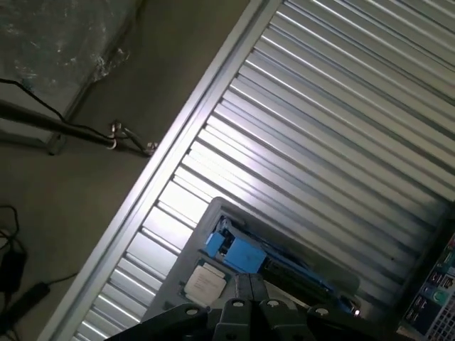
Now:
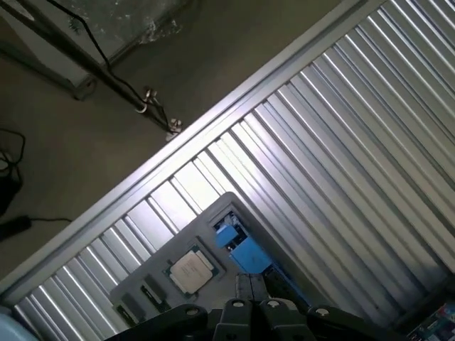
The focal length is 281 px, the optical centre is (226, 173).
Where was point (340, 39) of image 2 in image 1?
[273, 17]
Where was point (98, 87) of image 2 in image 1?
[67, 137]
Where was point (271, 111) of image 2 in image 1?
[232, 108]
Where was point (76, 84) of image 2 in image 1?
[46, 141]
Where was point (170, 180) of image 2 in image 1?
[157, 205]
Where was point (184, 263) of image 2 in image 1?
[195, 280]
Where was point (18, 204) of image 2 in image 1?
[29, 273]
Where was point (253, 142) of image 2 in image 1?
[224, 142]
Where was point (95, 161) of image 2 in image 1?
[90, 207]
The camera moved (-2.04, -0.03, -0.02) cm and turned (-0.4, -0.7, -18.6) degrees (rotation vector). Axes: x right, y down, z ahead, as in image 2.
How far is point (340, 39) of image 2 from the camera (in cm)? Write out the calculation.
In image 1: (273, 17)
Lens distortion: small
Without the rotation = (273, 17) rotated by (0.4, 0.7, 18.6) degrees = (325, 38)
Shift in x = 325 - 340 = -15 px
Pixels from centre = 325 - 226 = 99 px
Depth = (focal length * move right - pixels from centre * move ahead) / shift = (281 * (-2.04) - 99 * (-0.02)) / (-15) = (-573.24 - (-1.98)) / (-15) = -571.26 / (-15) = 38.1 cm
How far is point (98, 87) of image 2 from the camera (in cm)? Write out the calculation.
In image 1: (67, 137)
Lens distortion: small
Without the rotation = (67, 137) rotated by (0.4, 0.7, 18.6) degrees = (91, 87)
Shift in x = 91 - 98 = -7 px, too small to triangulate
Depth by eye ≈ 121.1 cm
